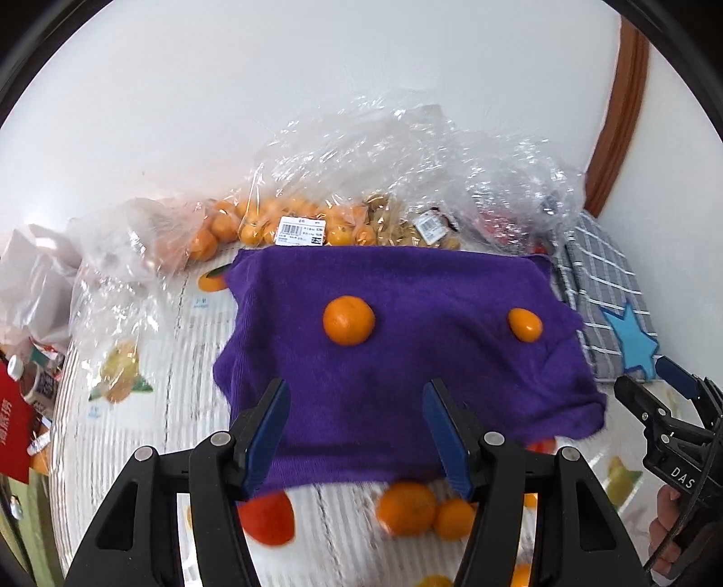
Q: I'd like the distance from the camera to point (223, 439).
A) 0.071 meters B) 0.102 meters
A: A
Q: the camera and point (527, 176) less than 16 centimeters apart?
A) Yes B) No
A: B
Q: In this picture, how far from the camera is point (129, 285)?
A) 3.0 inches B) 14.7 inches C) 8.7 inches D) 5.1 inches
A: C
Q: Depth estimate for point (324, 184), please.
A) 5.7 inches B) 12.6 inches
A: B
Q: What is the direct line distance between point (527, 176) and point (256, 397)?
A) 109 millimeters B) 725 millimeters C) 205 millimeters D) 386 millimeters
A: D
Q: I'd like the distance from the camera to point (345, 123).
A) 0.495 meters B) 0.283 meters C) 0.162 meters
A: B
